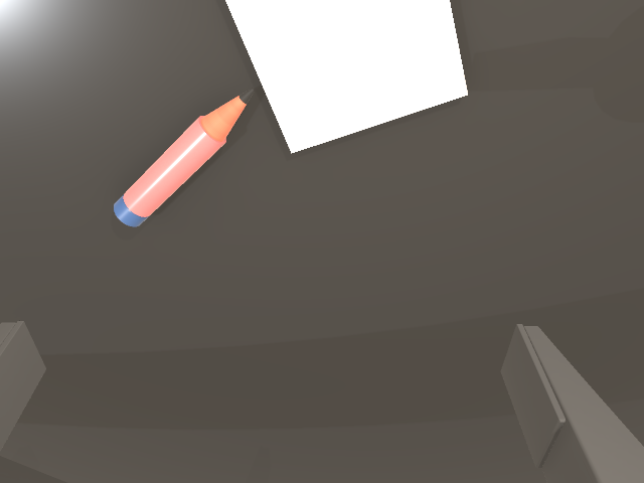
Give me the range from the camera to the tile at x=349, y=61. Use cm. Digits only.
23.4

Figure out whether pixel x=449, y=481 or the marker at x=179, y=162 is nearer the camera.
marker at x=179, y=162

What's the distance to pixel x=174, y=437 from the camera position, in cm? Digits only.
42.0

How far back from the lens is pixel x=554, y=160, in cm? Digits only.
26.9

Pixel x=56, y=252 — depth, in cm? Digits only.
30.9

